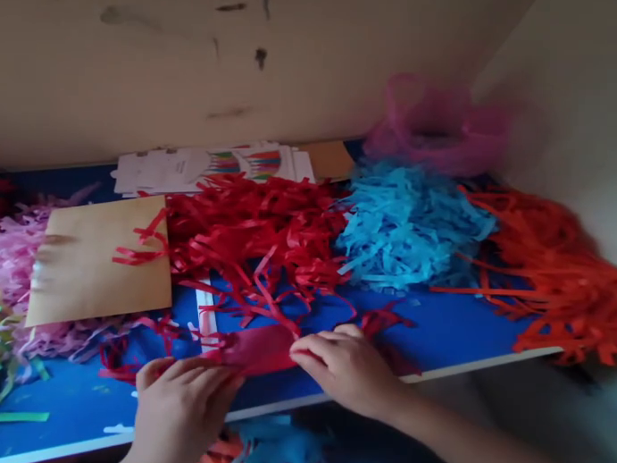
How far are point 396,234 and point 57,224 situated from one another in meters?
0.49

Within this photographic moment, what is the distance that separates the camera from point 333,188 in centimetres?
49.0

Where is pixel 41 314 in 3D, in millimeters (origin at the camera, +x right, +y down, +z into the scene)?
(-322, 133, 299)

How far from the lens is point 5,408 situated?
0.883 ft

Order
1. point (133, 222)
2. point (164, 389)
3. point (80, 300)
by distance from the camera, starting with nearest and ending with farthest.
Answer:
1. point (164, 389)
2. point (80, 300)
3. point (133, 222)

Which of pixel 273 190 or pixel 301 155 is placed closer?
pixel 273 190

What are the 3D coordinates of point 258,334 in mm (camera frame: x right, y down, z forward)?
(-66, 175, 355)

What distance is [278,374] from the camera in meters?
0.40

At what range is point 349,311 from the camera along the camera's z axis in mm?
397

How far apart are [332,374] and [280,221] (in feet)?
0.90

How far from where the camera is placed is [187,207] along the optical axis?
42.5 cm

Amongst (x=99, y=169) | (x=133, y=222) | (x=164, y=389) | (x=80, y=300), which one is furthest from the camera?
(x=99, y=169)

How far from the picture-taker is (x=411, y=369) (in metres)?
0.35

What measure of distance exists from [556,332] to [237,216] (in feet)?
1.60

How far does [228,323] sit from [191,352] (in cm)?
6.3

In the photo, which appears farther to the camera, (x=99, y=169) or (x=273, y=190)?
(x=99, y=169)

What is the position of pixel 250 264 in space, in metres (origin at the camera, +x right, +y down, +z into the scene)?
(-0.090, 0.067, 0.427)

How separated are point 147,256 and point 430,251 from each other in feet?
1.26

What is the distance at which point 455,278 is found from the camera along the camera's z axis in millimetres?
447

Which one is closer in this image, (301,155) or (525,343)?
(525,343)

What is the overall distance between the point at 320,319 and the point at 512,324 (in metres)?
0.26

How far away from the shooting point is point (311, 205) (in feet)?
1.54

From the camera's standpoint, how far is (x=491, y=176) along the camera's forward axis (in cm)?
60.3
